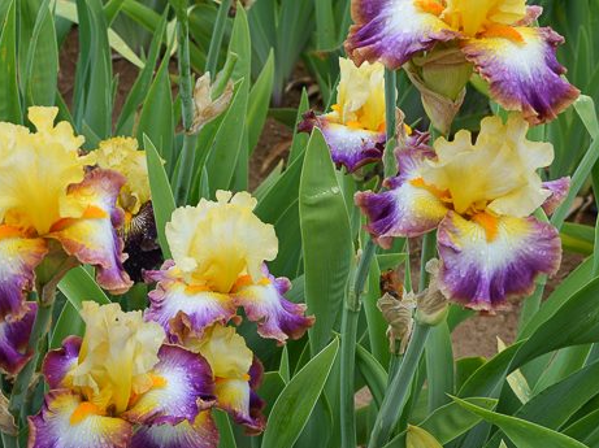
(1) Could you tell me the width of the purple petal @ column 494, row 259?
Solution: I'd estimate 80 mm.
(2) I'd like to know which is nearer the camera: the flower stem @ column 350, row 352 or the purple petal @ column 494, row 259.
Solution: The nearer one is the purple petal.
